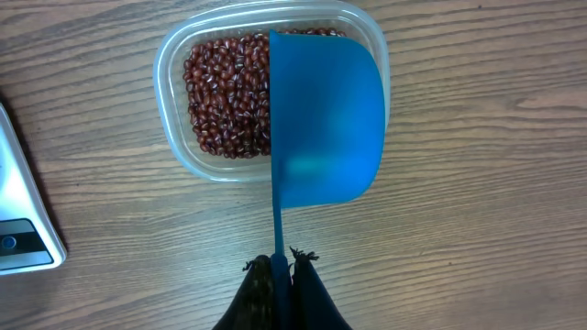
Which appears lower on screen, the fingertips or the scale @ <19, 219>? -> The fingertips
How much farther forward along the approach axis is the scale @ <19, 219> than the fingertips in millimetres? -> 148 millimeters
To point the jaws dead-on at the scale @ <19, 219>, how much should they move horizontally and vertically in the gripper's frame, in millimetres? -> Left by 247 millimeters, then down by 86 millimeters
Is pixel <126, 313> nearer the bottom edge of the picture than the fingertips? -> Yes
